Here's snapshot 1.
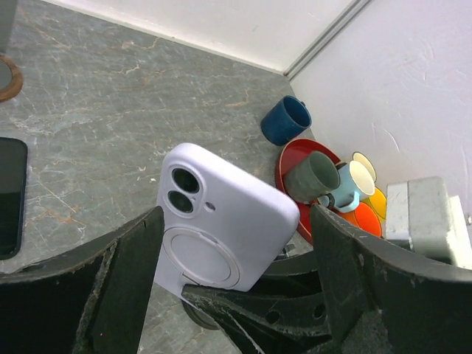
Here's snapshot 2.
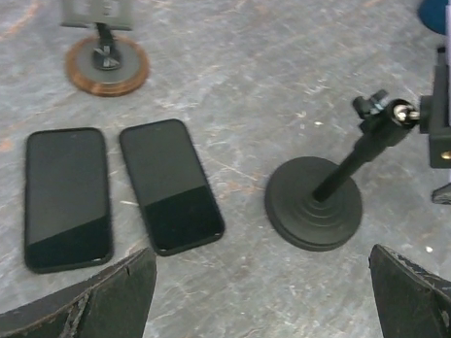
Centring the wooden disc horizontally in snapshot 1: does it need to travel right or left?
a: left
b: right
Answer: b
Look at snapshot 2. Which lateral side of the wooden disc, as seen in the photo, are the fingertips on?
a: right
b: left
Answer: a
